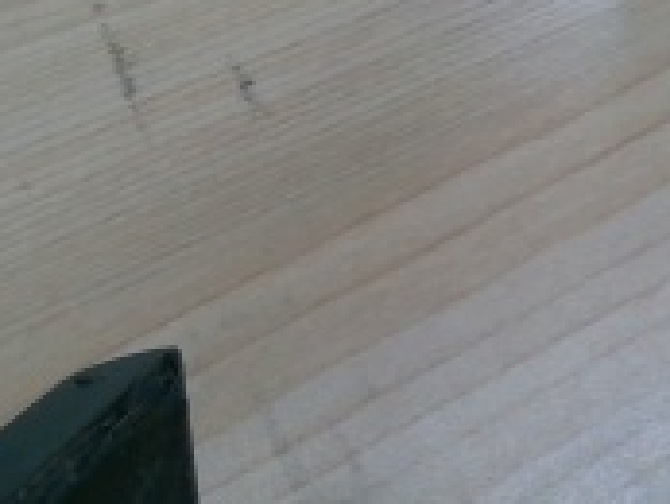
Q: Using depth, how far is pixel 36,203 from pixel 408,153?
A: 6.9 cm.
Q: I'd like the distance from the camera to pixel 238,56.
A: 17.8 cm.
Q: Quick one: depth of pixel 408,153?
A: 15.7 cm.
